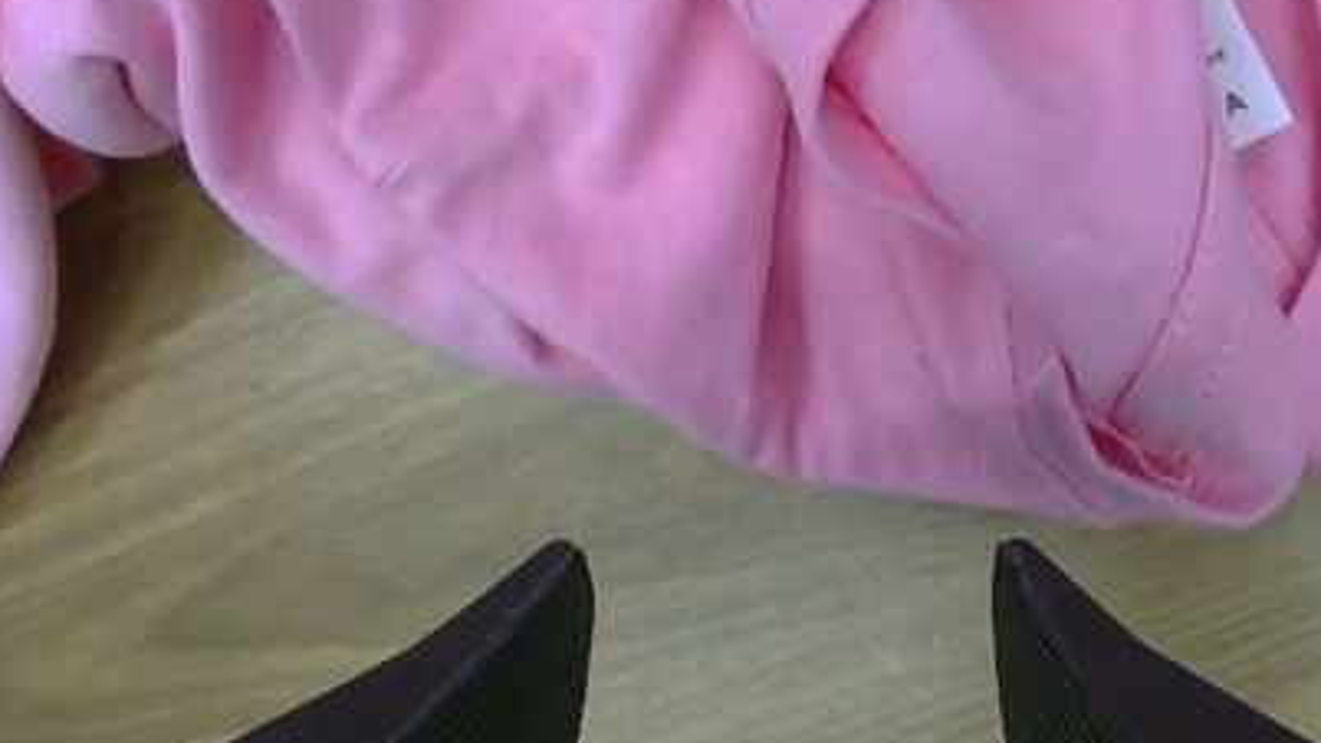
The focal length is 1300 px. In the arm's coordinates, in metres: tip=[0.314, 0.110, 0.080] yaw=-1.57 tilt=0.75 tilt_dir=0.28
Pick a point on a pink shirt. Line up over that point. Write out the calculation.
Pink shirt: at (678, 4)
Where the gripper would land: (876, 485)
Error right in the image ≈ -0.025 m
Error up in the image ≈ 0.069 m
Image right, in the arm's axes = (cos(yaw), sin(yaw)) = (cos(-1.57), sin(-1.57)) = (0.001, -1.000)
Image up, in the arm's axes = (-sin(yaw), cos(yaw)) = (1.000, 0.001)
Move = error right × image right + error up × image up = -0.025 × (0.001, -1.000) + 0.069 × (1.000, 0.001) = (0.069, 0.025) m
Goal = tip + move = (0.314, 0.110) + (0.069, 0.025) = (0.383, 0.135) m
Length of the move = √(0.069² + 0.025²) = 0.073 m
Lined up to begin with (within 0.02 m)? 0.073 ≥ 0.02, so no
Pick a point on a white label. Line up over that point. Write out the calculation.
White label: at (1256, 110)
Where the gripper would land: (876, 485)
Error right in the image ≈ 0.052 m
Error up in the image ≈ 0.053 m
Image right, in the arm's axes = (cos(yaw), sin(yaw)) = (cos(-1.57), sin(-1.57)) = (0.001, -1.000)
Image up, in the arm's axes = (-sin(yaw), cos(yaw)) = (1.000, 0.001)
Move = error right × image right + error up × image up = 0.052 × (0.001, -1.000) + 0.053 × (1.000, 0.001) = (0.053, -0.052) m
Goal = tip + move = (0.314, 0.110) + (0.053, -0.052) = (0.367, 0.058) m
Length of the move = √(0.053² + (-0.052)²) = 0.074 m
Lined up to begin with (within 0.02 m)? 0.074 ≥ 0.02, so no
